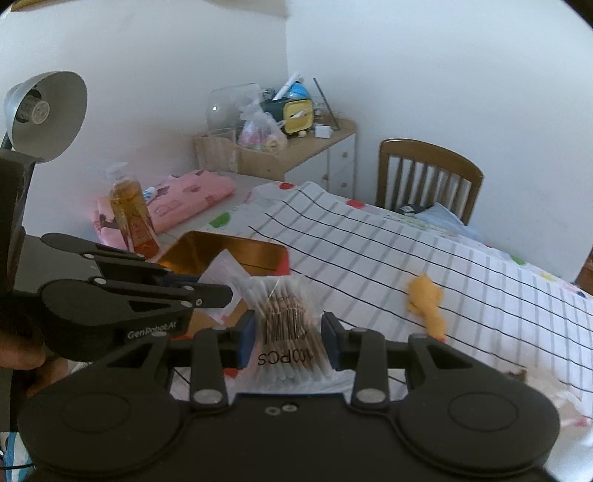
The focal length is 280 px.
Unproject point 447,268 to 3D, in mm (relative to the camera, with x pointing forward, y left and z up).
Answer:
(431, -275, -26)

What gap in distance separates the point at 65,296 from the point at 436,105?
1.212 m

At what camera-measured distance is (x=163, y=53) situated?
0.603m

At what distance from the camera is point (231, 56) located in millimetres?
823

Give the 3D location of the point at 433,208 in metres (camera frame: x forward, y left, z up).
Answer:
(0.970, -0.558, 0.175)

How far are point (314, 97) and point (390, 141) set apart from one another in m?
0.392

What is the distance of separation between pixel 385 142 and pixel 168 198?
85.9cm

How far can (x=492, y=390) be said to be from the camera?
0.049 metres

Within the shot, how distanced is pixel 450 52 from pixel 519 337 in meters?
1.029

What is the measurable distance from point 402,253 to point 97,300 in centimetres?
46.8

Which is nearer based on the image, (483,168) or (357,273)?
(357,273)

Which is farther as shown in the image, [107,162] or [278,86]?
[278,86]

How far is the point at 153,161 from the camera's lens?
0.744 metres

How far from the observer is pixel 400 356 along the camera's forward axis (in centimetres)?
8.4

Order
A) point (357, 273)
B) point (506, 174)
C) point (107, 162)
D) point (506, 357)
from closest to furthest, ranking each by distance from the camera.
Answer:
1. point (506, 357)
2. point (357, 273)
3. point (107, 162)
4. point (506, 174)

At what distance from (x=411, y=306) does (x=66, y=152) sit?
0.830 metres

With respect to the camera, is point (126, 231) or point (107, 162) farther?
point (107, 162)

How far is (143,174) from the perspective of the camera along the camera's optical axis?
2.394 ft

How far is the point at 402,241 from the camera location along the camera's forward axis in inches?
19.51

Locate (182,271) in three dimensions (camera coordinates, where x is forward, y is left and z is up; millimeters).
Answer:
(446, 186, -30)

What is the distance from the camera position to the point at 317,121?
42.67 inches

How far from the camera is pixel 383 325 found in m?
0.356

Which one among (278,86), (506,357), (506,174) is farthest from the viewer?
(278,86)
